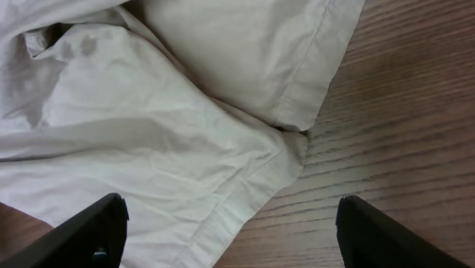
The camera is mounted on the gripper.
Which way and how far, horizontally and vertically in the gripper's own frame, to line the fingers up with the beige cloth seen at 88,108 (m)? It's 0.132 m to the left and 0.053 m down.
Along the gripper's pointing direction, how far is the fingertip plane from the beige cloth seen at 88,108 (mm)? 176 mm more.
